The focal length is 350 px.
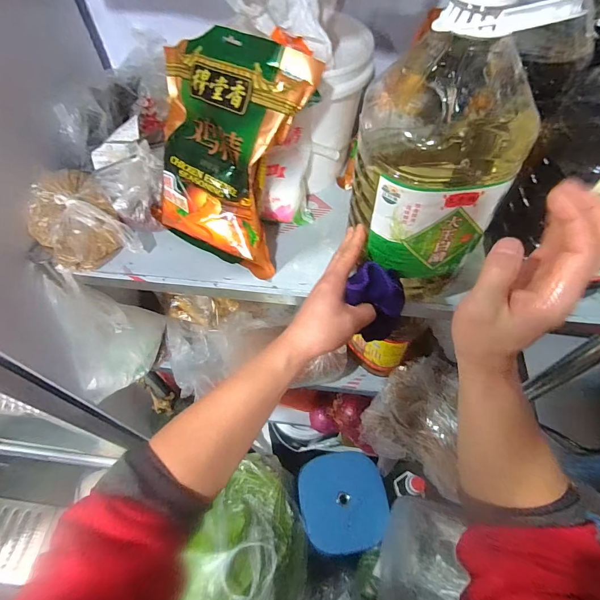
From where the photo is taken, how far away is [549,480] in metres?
0.319

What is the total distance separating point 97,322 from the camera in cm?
60.6

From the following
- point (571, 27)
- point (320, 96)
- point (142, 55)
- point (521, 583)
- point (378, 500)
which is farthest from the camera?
point (378, 500)

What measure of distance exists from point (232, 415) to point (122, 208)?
345 millimetres

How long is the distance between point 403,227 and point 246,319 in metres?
0.498

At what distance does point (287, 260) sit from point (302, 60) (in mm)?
250

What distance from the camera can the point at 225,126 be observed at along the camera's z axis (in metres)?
0.419

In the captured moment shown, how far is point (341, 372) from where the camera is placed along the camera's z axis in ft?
2.585

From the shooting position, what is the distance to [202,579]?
2.717ft

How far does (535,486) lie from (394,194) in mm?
293

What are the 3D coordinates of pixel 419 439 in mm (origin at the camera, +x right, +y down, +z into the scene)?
(229, 267, 671)

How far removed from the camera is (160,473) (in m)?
0.321

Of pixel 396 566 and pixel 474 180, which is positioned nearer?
pixel 474 180

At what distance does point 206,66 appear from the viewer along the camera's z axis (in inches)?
16.17

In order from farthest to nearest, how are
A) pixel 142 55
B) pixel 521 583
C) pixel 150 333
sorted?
1. pixel 150 333
2. pixel 142 55
3. pixel 521 583

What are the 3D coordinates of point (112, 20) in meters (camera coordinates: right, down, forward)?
(-0.324, -0.483, 0.604)

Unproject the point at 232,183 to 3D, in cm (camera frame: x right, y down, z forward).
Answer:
(-8.9, -15.3, 45.9)

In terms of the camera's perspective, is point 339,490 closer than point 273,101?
No

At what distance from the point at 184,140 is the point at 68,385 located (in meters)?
0.495

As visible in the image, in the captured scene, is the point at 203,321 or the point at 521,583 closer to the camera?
the point at 521,583

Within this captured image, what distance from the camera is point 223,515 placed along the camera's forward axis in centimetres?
94.6

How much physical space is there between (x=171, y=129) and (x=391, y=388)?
0.618m

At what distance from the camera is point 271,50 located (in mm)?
388
